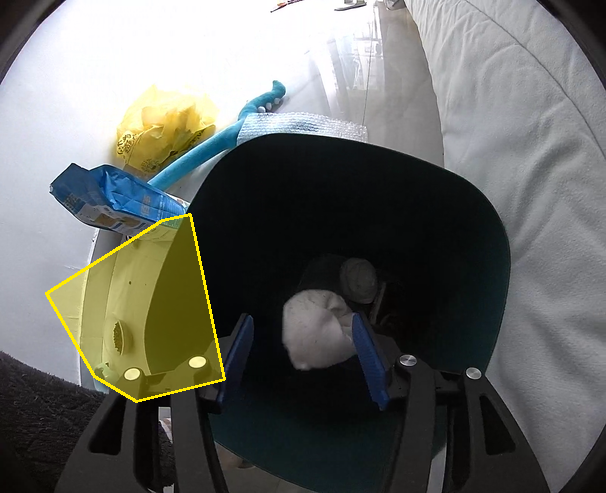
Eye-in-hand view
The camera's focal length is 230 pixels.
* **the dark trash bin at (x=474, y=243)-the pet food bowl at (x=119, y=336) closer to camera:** the dark trash bin
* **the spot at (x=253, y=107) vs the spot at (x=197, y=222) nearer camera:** the spot at (x=197, y=222)
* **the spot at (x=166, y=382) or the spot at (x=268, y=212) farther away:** the spot at (x=268, y=212)
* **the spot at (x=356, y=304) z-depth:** 349 millimeters
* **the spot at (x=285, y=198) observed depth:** 219 millimeters
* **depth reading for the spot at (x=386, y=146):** 441 millimeters
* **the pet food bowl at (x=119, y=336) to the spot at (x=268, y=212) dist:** 636 millimeters
